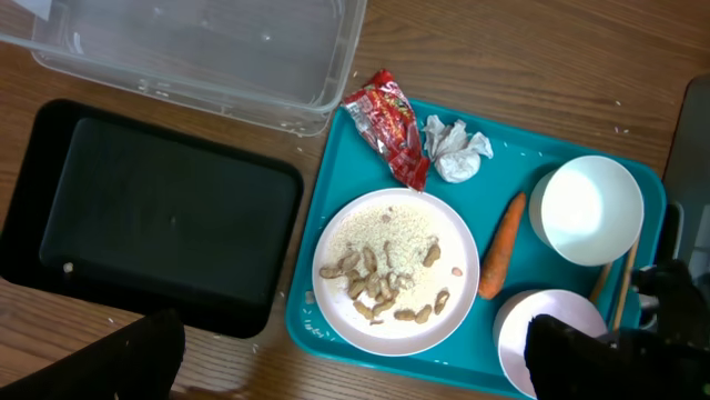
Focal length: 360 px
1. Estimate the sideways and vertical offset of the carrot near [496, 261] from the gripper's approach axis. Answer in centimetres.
Right by 15.6 cm and down by 16.4 cm
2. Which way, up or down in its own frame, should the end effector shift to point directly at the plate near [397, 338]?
Down
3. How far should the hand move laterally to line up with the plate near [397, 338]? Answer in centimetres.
Right by 4.7 cm
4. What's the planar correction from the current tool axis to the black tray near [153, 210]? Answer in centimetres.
Left by 22.3 cm and down by 11.1 cm
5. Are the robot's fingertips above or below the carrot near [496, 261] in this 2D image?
Below
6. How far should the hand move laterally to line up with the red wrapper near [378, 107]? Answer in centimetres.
Right by 2.4 cm
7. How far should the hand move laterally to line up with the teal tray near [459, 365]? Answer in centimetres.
Right by 12.3 cm
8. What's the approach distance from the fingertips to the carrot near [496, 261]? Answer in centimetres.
26.0 cm
